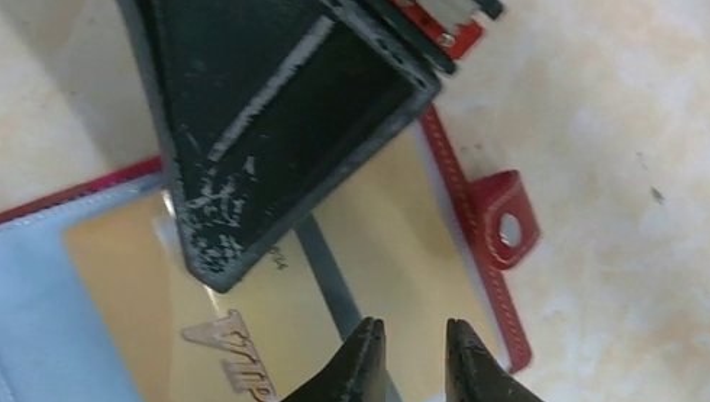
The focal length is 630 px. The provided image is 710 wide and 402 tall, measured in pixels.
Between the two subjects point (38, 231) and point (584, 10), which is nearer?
point (38, 231)

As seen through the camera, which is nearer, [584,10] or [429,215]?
[429,215]

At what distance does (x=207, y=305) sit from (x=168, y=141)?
4.8 cm

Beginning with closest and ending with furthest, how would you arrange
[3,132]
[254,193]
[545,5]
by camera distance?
[254,193], [3,132], [545,5]

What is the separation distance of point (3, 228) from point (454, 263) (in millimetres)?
121

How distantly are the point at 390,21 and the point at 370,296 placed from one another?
92mm

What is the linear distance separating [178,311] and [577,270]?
133 millimetres

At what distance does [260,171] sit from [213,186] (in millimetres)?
13

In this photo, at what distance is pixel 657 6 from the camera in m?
0.230

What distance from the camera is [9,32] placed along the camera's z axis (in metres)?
0.173

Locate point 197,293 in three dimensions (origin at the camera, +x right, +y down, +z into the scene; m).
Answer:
(-0.041, 0.025, 0.168)

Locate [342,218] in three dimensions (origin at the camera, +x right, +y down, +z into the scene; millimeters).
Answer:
(-3, 5, 182)

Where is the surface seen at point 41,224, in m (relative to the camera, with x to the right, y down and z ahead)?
(-0.077, 0.006, 0.161)

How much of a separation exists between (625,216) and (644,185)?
15 mm

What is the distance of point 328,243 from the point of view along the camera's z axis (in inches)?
7.09

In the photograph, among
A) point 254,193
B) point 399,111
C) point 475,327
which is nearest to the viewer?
point 399,111

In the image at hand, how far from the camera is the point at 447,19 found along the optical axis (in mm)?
107

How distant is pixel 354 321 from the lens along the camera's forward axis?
0.594 feet

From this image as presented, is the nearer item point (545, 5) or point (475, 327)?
point (475, 327)

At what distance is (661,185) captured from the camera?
0.740 feet

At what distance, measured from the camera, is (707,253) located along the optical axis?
230 millimetres

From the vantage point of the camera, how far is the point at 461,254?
0.194 meters

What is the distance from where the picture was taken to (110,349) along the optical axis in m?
0.163
